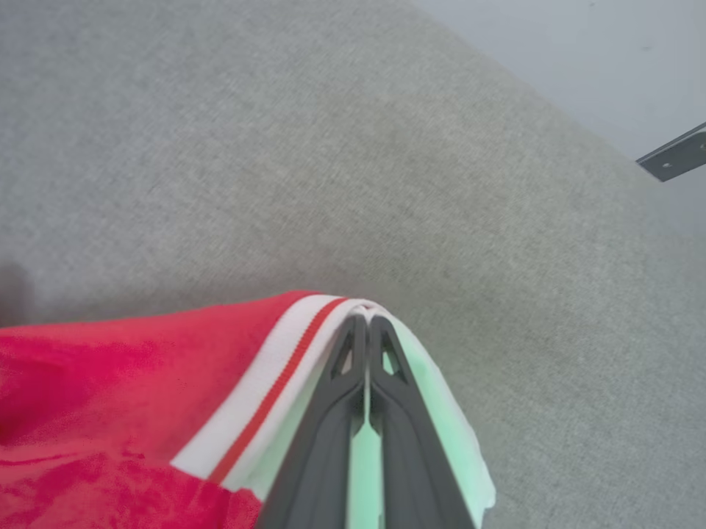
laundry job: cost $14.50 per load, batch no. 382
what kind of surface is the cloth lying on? It's on a plain grey, finely textured surface that looks like fabric or carpet.
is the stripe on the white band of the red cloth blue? No, the stripe on the white band is red.
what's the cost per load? $14.50 per load
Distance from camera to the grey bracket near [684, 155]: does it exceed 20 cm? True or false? True
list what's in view A red cloth with a striped white band and pale green fabric, dark gripper fingers, and a grey metal piece on a grey surface.
